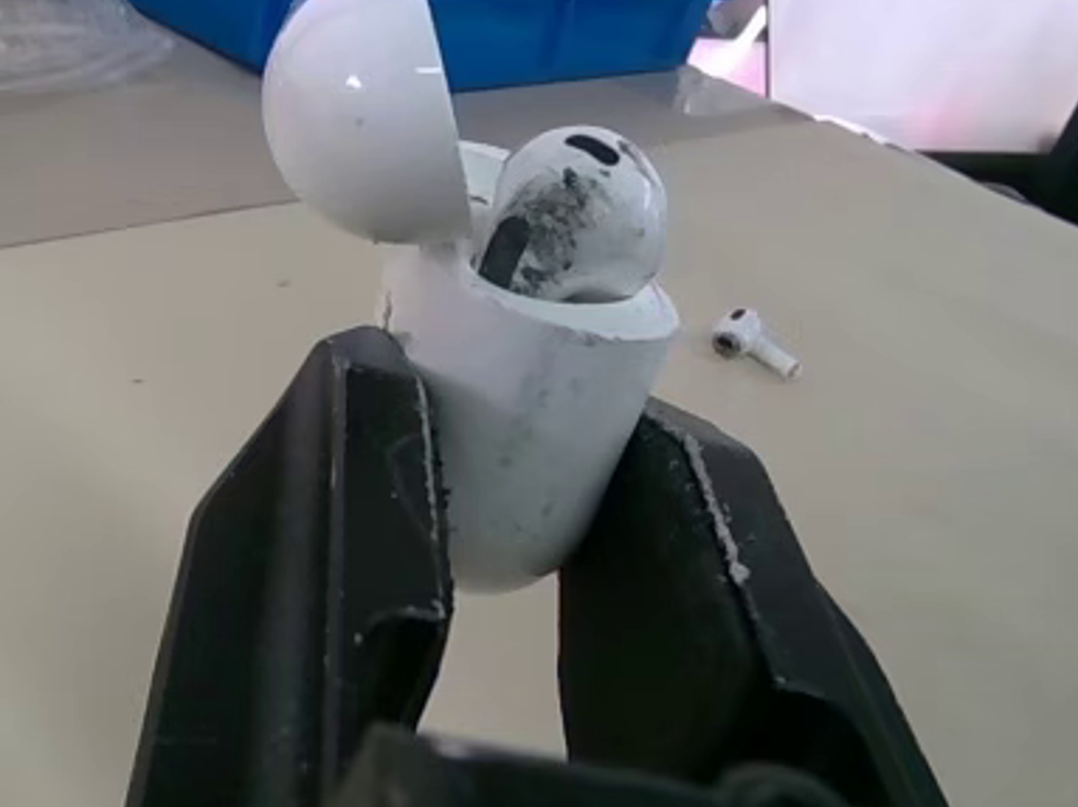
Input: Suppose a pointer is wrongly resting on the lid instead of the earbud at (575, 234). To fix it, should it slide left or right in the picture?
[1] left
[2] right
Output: 2
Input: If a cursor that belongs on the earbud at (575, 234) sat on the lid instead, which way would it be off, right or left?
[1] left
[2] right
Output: 1
